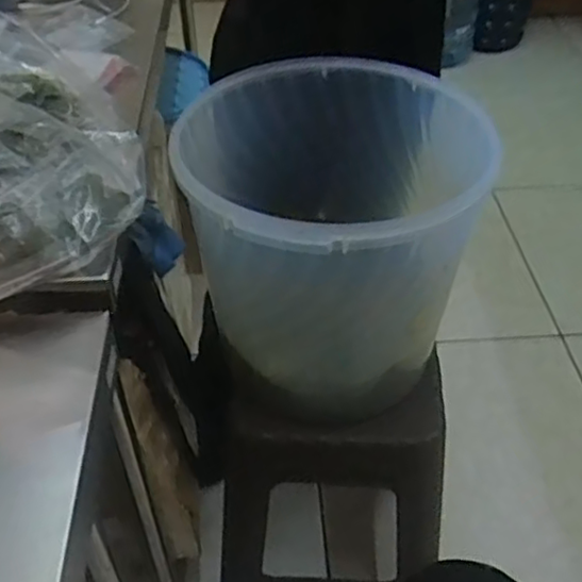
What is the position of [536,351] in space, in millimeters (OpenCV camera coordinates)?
(580, 143, 1630)

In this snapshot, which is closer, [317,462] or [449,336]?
[317,462]

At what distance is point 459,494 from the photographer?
1362 millimetres

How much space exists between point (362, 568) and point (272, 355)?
0.655 meters

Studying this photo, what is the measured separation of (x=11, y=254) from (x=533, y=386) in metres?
1.307

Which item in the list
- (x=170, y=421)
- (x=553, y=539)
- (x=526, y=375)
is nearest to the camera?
(x=170, y=421)

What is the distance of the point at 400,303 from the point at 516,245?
1.343 metres

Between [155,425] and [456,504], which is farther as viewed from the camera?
[456,504]

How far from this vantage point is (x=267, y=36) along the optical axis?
2.984ft

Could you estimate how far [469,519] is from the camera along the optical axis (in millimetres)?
1336

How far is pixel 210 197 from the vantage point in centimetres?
64.5

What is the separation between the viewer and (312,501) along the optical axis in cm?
130.3

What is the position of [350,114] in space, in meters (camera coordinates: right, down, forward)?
(0.078, -0.230, 0.900)

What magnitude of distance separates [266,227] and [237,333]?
0.220m

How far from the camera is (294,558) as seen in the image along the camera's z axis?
127.4 cm

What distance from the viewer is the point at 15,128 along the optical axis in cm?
56.2

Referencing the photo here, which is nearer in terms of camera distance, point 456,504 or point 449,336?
point 456,504

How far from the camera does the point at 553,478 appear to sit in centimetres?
133.4

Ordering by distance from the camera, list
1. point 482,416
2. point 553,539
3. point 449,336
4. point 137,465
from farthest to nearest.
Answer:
point 449,336, point 482,416, point 553,539, point 137,465

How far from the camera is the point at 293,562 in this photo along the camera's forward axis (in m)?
1.272

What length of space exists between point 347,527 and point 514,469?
349 millimetres

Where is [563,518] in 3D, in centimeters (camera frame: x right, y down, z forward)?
(51.0, 42.6, 129.4)

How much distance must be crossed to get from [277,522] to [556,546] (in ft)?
1.678
